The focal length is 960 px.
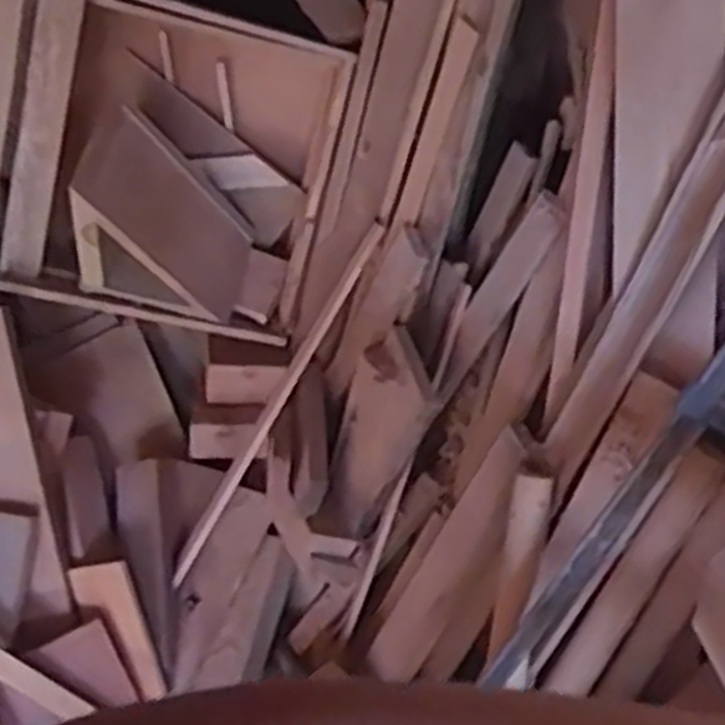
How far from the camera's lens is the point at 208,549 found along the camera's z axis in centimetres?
142.2

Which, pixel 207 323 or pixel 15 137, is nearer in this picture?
pixel 15 137

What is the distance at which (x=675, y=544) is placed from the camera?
3.508 feet

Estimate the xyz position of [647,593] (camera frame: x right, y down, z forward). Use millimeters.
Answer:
(328, 266, 1093)

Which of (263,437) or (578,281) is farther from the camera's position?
(263,437)

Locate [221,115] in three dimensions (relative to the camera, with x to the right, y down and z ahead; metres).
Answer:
(-0.220, -0.388, 1.517)

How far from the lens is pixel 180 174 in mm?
1460

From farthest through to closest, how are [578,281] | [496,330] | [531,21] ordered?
[531,21] → [496,330] → [578,281]

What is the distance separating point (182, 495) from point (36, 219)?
45.6cm

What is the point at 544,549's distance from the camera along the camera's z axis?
1163 mm

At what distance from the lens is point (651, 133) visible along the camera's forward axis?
102.9 centimetres

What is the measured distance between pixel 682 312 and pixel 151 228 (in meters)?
0.82

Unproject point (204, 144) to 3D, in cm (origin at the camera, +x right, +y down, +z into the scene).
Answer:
(-24.6, -34.0, 151.0)

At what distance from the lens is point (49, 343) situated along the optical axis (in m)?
1.48

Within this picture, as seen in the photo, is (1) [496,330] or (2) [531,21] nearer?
(1) [496,330]

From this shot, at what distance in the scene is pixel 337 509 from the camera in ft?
4.66

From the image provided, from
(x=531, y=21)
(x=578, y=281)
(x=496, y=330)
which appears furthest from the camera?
(x=531, y=21)

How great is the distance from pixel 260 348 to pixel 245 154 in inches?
12.02

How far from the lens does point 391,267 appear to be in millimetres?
1347

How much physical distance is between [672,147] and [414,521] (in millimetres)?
677

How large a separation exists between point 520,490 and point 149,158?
73.5 centimetres

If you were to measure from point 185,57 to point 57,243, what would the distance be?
33.8 centimetres

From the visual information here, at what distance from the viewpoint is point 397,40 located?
125.8cm
